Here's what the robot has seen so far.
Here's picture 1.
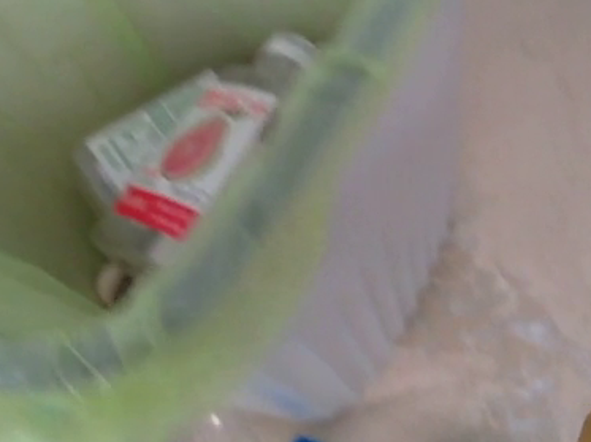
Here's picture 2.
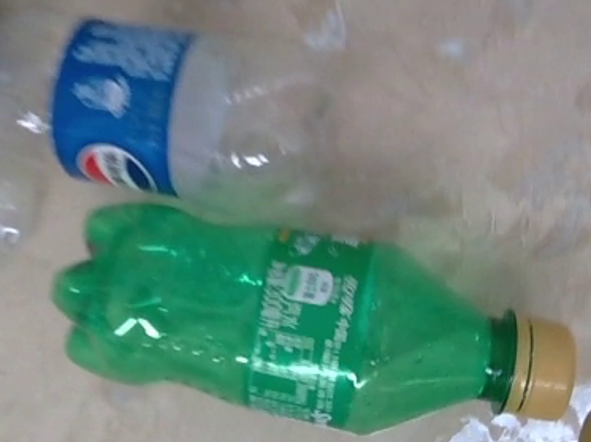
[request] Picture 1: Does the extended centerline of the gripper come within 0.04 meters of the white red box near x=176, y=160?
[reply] No.
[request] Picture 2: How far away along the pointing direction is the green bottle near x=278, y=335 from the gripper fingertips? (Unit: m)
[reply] Roughly 0.075 meters ahead of the tips.
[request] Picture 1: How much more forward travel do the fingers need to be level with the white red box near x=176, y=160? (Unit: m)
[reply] 0.229 meters or so.
